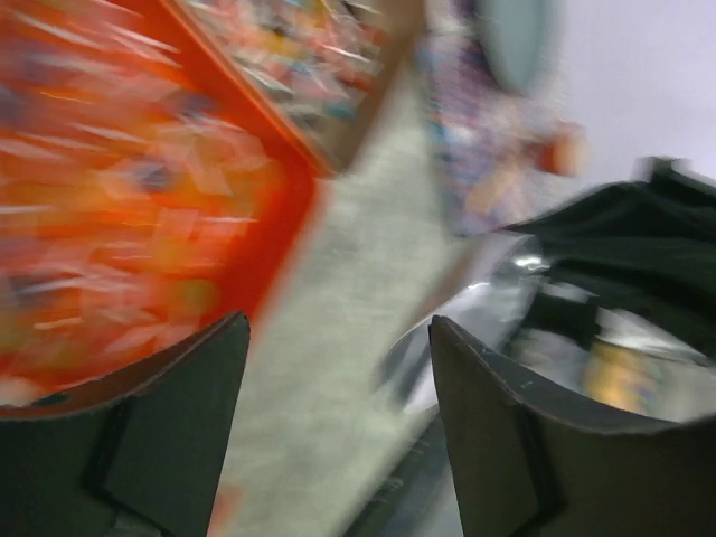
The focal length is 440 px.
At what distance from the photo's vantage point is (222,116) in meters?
0.280

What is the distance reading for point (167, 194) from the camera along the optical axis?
0.863 feet

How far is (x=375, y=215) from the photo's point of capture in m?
0.419

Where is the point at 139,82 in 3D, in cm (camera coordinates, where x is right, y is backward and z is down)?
(-12.1, -24.1, -10.5)

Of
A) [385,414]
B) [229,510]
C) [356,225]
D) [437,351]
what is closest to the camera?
[437,351]

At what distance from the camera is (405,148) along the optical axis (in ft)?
1.441

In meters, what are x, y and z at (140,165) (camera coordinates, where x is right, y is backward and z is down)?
(-0.124, -0.249, -0.061)

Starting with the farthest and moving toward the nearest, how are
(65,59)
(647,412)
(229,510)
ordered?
1. (647,412)
2. (229,510)
3. (65,59)

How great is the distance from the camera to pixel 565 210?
24.9 cm

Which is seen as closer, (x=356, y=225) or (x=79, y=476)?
(x=79, y=476)

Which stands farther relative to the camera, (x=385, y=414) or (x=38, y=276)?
(x=385, y=414)

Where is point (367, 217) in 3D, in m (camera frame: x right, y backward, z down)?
(0.010, -0.411, -0.050)

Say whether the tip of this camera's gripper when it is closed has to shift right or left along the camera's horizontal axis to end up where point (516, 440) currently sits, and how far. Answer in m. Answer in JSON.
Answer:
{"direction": "right", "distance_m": 0.033}

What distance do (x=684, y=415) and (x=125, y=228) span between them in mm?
1299

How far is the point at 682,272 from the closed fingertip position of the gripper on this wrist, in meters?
0.170

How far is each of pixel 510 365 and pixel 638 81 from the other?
824 millimetres

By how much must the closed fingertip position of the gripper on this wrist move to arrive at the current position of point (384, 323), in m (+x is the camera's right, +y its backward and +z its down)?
(0.034, -0.303, 0.036)

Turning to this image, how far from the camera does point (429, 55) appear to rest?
17.02 inches

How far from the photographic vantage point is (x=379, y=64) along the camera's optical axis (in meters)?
0.372

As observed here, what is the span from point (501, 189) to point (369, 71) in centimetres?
30.7

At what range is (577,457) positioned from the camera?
0.171 feet

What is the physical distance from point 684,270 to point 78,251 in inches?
11.97

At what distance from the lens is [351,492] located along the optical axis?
0.450 meters

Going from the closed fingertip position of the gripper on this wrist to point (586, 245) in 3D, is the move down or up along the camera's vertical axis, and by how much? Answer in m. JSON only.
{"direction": "up", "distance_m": 0.032}

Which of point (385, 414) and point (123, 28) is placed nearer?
point (123, 28)

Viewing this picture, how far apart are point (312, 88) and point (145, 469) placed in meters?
0.314

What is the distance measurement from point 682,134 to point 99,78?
845mm
